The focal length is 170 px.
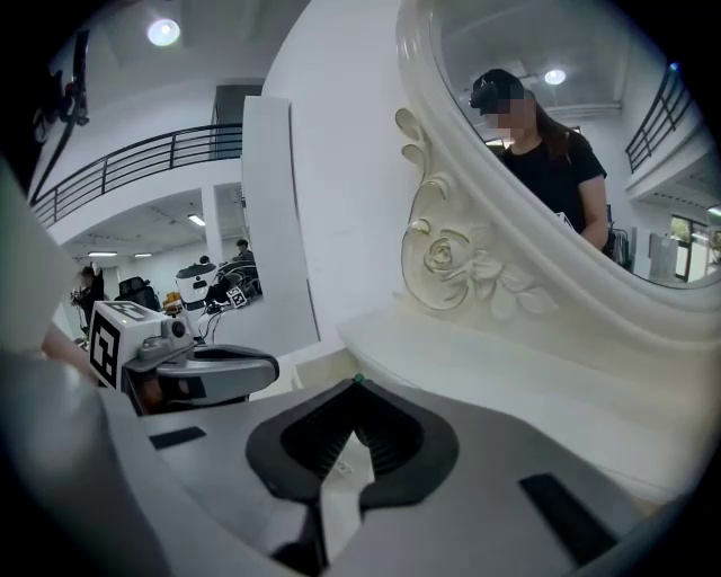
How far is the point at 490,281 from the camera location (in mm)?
170

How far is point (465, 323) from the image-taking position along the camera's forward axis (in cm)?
20.8

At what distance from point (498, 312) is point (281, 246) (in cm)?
89.5

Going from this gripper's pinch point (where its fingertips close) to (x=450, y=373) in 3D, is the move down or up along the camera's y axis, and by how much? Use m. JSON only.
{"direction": "down", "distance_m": 0.022}

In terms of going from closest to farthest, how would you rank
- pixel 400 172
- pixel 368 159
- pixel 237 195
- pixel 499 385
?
pixel 499 385 → pixel 400 172 → pixel 368 159 → pixel 237 195

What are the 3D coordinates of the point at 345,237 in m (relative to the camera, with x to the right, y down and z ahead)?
(-0.047, -0.167, 0.488)

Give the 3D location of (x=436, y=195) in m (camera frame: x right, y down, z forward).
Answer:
(0.097, -0.127, 0.192)

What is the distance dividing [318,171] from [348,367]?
643mm

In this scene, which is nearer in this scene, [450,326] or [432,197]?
[432,197]

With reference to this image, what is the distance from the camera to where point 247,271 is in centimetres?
87.0

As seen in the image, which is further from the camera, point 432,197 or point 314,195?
point 314,195

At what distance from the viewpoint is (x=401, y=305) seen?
30.3 centimetres

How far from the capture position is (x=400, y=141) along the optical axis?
252mm

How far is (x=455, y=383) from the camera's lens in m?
0.128

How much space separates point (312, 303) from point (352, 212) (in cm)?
63.7

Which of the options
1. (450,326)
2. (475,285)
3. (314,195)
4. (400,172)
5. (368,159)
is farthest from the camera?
(314,195)

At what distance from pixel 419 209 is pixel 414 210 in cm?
1.0

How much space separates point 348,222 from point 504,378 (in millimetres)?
465

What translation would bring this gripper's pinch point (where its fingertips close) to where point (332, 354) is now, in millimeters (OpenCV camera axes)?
(-35, 37, 137)

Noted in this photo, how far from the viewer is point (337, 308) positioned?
26.03 inches

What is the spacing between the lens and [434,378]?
0.139m

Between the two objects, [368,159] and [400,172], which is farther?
[368,159]

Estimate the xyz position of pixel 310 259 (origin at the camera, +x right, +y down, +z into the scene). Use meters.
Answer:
(-0.249, -0.166, 0.808)

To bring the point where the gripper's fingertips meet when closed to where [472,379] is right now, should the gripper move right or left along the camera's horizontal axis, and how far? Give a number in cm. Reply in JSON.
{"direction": "right", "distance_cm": 10.7}

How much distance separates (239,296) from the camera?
747mm

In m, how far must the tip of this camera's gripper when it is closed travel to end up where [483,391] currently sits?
0.113

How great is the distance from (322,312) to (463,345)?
72.1 cm
